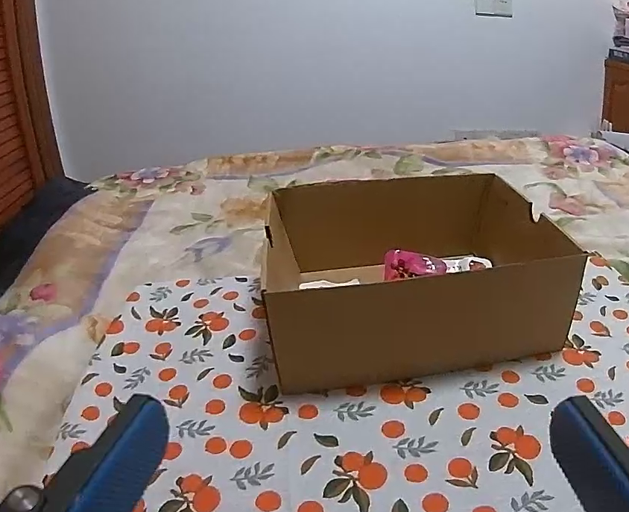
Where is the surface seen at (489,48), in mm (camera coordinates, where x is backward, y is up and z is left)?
(-1742, 907, -737)

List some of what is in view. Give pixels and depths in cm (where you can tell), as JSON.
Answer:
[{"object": "orange-print cloth", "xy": [365, 490], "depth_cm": 33.3}, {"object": "open cardboard box", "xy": [424, 320], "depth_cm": 40.0}, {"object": "pink snack packet", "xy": [408, 266]}]

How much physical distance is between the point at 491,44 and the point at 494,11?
0.152 meters

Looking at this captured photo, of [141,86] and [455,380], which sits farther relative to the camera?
[141,86]

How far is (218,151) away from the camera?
1941 mm

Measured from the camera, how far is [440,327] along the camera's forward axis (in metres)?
0.407

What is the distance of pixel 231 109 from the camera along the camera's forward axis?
1856mm

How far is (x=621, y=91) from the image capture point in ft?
5.422

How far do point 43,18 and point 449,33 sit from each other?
178.7 centimetres

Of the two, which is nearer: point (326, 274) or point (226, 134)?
point (326, 274)

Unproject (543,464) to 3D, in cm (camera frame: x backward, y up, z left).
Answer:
(-32.5, -17.8, -19.1)

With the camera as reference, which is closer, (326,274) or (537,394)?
(537,394)

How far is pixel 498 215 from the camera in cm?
57.3

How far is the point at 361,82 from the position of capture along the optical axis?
182.1 centimetres

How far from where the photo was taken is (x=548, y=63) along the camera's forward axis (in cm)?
175.5

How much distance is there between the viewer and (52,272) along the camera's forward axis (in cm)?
63.3

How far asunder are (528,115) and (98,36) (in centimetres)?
195.3

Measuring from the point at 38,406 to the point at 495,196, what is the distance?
0.621 metres
